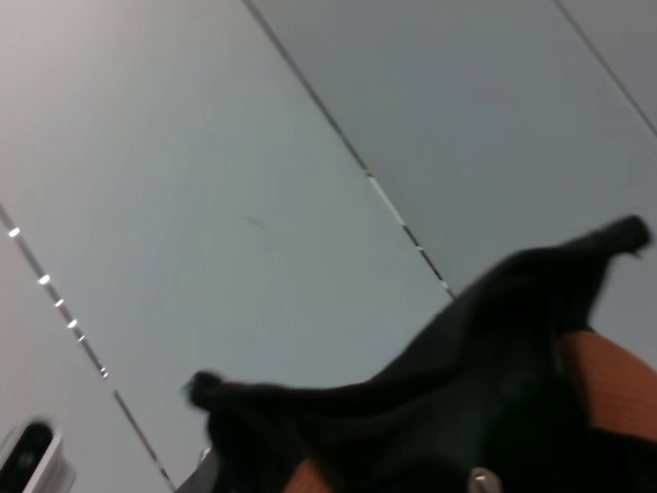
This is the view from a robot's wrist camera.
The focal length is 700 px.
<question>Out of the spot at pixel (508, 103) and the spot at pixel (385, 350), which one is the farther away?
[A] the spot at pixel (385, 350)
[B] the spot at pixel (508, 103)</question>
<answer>A</answer>
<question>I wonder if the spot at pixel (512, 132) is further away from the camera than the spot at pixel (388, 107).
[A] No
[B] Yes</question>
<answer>A</answer>
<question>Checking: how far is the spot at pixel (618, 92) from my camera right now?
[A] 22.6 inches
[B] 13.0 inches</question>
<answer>A</answer>
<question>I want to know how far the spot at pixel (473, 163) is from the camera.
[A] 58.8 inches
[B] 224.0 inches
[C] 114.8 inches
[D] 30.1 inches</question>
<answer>D</answer>
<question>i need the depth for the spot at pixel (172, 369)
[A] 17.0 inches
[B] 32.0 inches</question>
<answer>B</answer>
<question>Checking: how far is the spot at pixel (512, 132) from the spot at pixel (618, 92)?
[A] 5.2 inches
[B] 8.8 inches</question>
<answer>A</answer>
